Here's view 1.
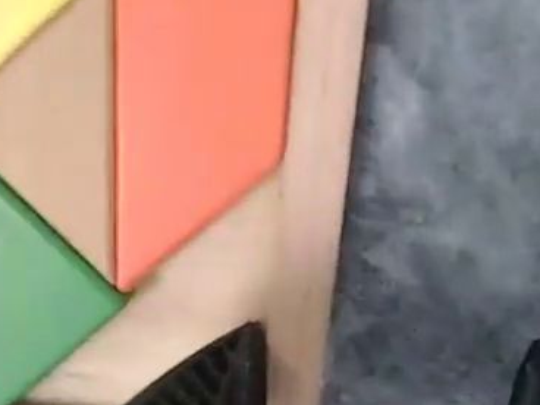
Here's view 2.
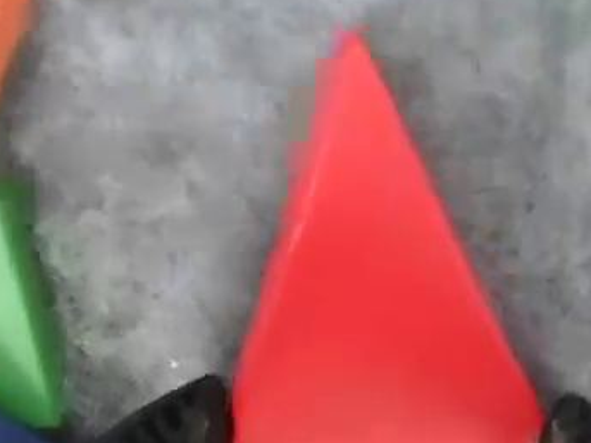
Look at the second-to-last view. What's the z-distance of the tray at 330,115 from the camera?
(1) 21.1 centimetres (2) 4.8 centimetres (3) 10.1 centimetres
3
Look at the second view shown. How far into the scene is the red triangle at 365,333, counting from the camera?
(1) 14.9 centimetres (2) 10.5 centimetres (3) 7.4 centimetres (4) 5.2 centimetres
2
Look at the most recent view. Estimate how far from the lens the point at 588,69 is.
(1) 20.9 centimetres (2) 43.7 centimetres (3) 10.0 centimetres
3
